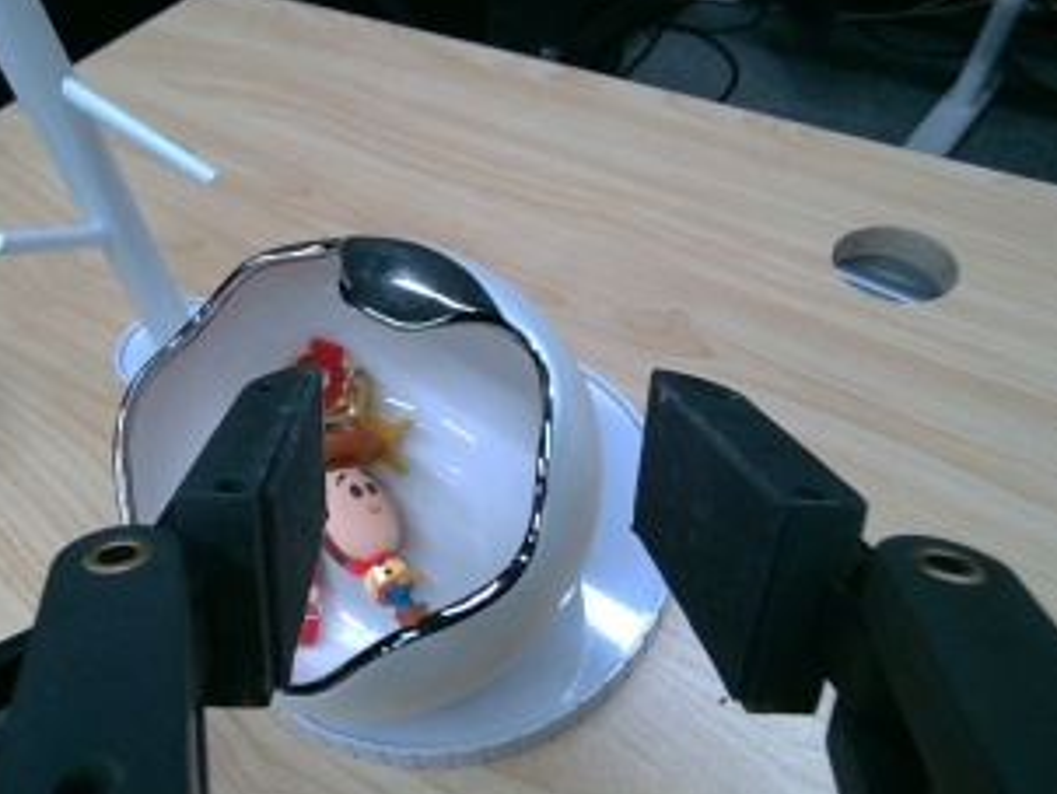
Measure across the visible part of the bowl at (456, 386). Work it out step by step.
Real span: about 13.6 cm
Opposite edges: (222, 285), (524, 648)
Span in pixels = sqrt((524 - 222)^2 + (648 - 285)^2) = 472 px
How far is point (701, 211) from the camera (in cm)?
36.7
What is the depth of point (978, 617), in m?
0.062
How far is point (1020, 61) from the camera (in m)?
1.448
